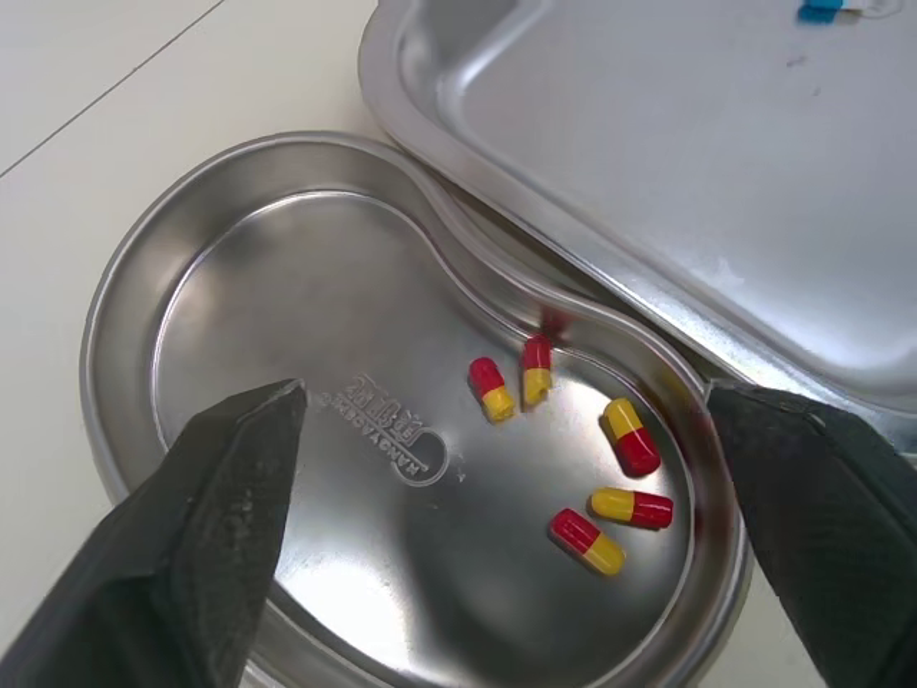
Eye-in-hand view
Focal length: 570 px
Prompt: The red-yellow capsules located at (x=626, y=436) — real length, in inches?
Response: Somewhere around 0.8 inches.

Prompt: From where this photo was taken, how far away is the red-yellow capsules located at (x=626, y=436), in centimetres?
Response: It's roughly 14.0 centimetres from the lens.

